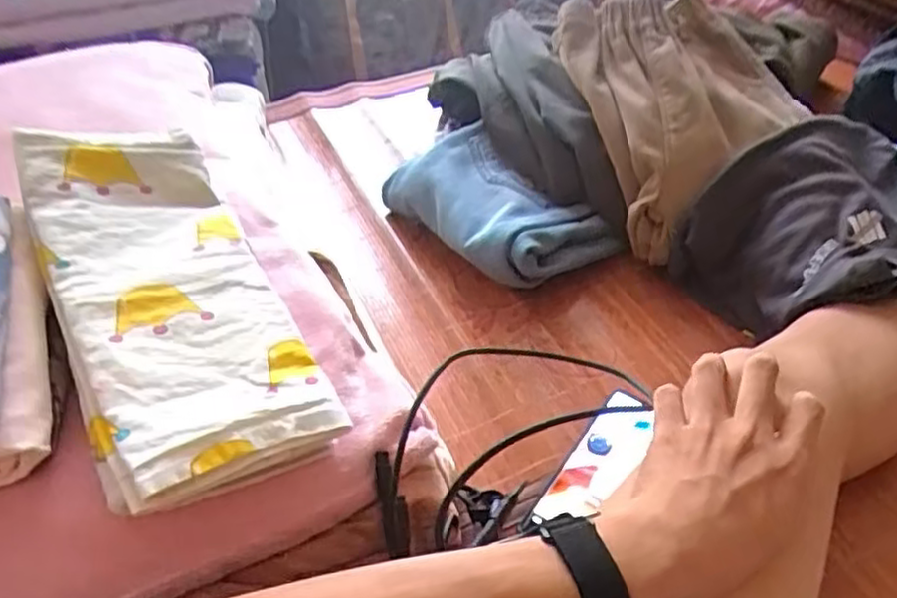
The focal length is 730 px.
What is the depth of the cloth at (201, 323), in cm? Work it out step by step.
Edge pixels: (85, 133), (191, 503)
Actual span ≈ 25.5 cm
Span in pixels = √((191 − 85)² + (503 − 133)²) = 385 px
Distance = focal length × actual span ÷ span in pixels = 730 × 25.5 ÷ 385 = 48.4 cm
